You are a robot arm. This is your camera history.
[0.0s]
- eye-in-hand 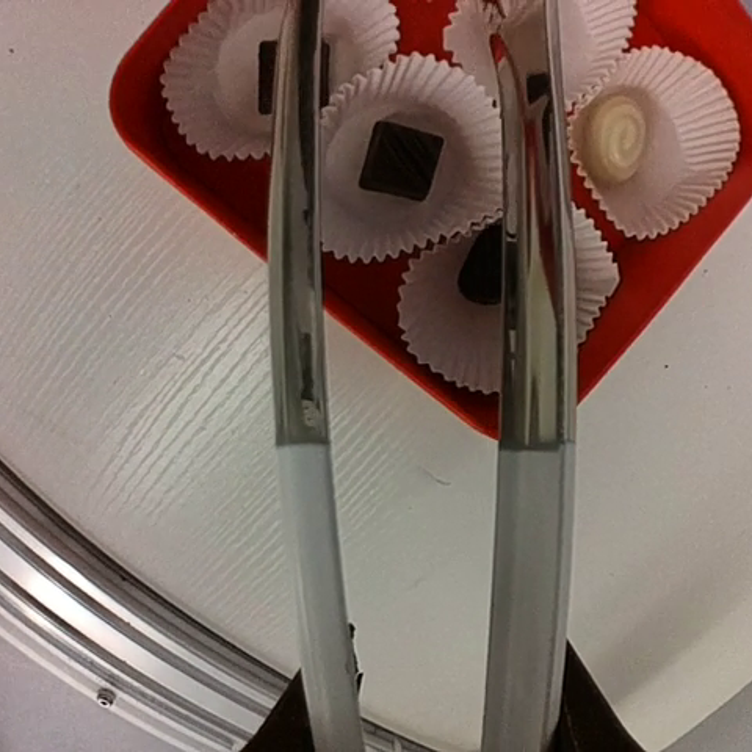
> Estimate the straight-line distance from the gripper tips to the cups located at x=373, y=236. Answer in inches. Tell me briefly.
Around 5.4 inches, I'd say.
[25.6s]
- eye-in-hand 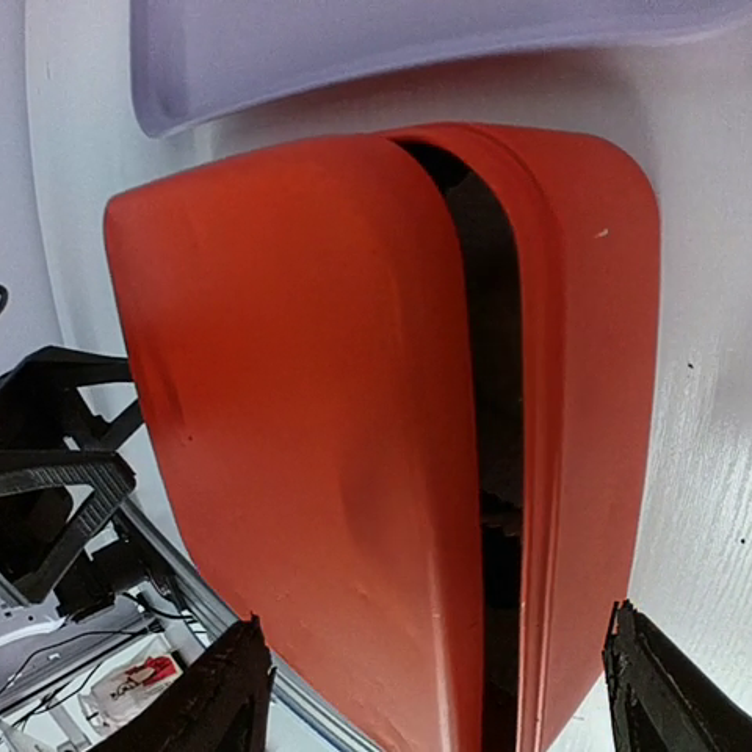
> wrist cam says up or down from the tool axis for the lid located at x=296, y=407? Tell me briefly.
Go up.
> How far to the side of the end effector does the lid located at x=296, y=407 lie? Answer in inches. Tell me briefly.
Probably 1.2 inches to the left.
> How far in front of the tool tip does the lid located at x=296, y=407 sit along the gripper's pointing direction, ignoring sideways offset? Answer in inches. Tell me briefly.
Approx. 1.5 inches.
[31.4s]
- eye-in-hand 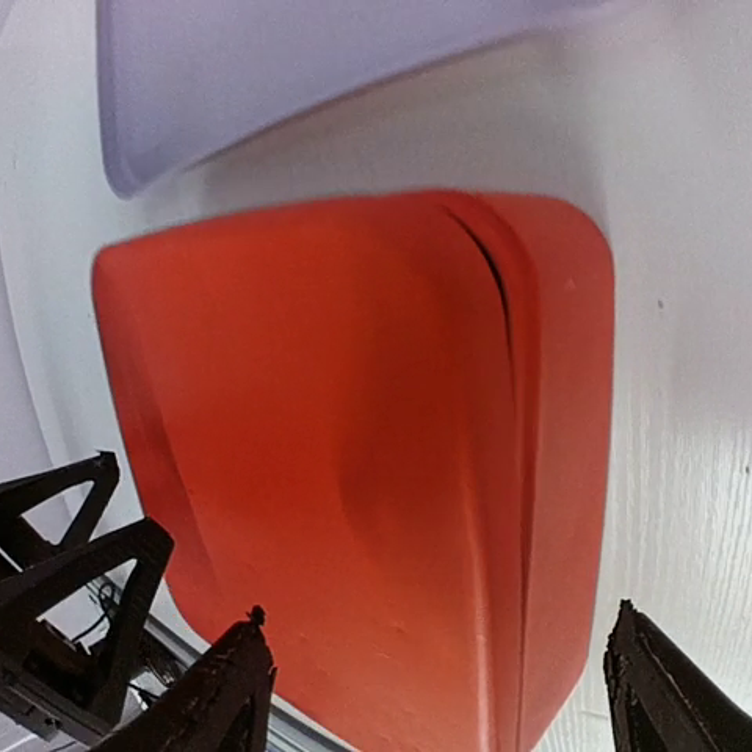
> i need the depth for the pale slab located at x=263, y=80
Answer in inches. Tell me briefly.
Roughly 7.1 inches.
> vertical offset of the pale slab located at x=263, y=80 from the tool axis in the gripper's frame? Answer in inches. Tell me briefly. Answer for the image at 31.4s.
Offset is 4.4 inches up.
